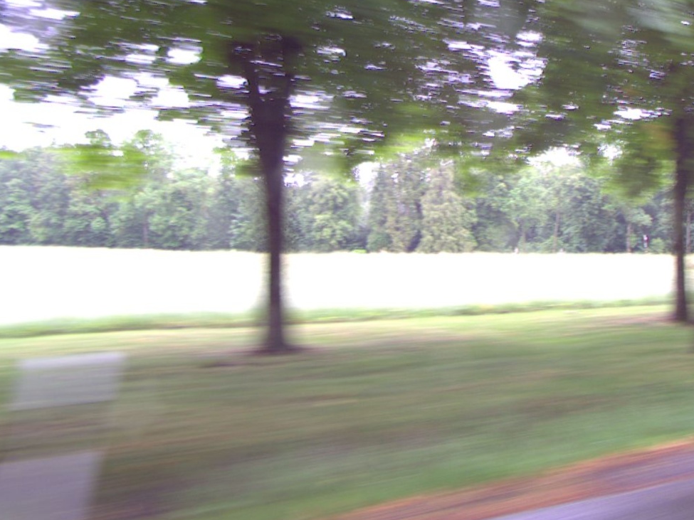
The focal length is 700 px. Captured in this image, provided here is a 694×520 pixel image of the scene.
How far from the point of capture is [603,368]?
8.76 metres

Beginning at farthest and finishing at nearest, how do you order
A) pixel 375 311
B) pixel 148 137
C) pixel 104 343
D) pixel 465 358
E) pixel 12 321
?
pixel 375 311 > pixel 12 321 > pixel 148 137 > pixel 104 343 > pixel 465 358

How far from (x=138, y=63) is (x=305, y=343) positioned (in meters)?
6.56

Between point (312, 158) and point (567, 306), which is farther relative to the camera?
point (567, 306)

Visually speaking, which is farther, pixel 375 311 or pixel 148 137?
pixel 375 311

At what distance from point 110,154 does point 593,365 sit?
10000 millimetres

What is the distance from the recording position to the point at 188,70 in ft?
48.1

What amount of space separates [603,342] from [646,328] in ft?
8.54

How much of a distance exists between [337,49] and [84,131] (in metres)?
8.28

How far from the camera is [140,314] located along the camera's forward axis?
55.6ft

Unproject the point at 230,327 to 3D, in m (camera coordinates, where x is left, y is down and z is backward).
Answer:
(2.55, 1.41, -15.73)

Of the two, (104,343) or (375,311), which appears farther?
(375,311)

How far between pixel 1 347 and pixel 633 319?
12917 millimetres

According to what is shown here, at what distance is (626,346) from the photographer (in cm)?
1070

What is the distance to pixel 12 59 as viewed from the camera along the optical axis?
444 inches

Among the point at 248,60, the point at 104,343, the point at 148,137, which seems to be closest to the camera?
the point at 248,60

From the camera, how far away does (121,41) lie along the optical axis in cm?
929

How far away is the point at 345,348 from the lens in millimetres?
11601

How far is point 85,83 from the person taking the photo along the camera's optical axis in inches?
374

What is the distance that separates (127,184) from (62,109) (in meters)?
2.21

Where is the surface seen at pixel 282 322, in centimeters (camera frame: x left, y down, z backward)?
(107, 102, -1206)

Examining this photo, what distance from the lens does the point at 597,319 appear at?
53.0 ft

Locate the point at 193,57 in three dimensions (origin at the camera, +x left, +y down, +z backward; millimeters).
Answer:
(3158, -4024, -14520)
